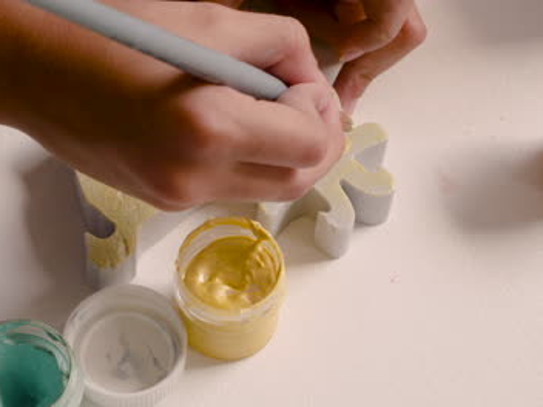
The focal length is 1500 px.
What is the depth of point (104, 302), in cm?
46.1
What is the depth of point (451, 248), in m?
0.481
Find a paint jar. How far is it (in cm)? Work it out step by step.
Pixel: (230, 287)
Edges: (229, 358), (230, 218)
Span in the image = sqrt((230 - 229)^2 + (358 - 218)^2) = 140 px
Physical span: about 4.3 cm
Depth = focal length * physical span / span in the image = 1500 * 4.3 / 140 = 46.1 cm
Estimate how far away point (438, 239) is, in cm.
48.3
